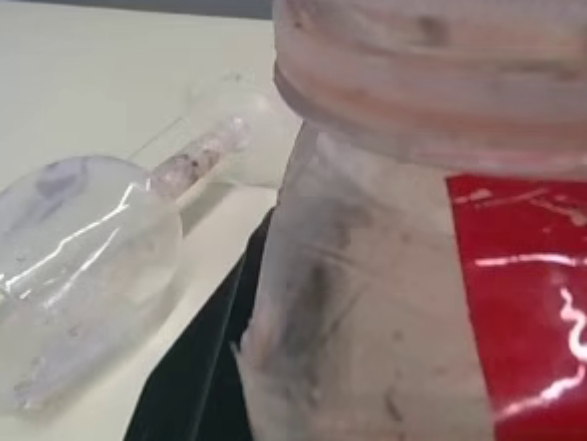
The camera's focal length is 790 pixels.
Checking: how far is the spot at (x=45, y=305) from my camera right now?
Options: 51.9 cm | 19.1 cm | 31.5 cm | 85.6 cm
31.5 cm
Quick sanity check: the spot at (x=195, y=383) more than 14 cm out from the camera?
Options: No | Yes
No
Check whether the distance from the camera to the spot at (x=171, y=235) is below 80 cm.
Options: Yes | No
Yes
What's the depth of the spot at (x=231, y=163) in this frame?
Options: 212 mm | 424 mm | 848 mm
424 mm
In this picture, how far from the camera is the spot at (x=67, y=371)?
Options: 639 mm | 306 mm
306 mm
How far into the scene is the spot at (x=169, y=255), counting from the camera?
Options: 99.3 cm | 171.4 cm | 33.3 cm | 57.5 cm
33.3 cm
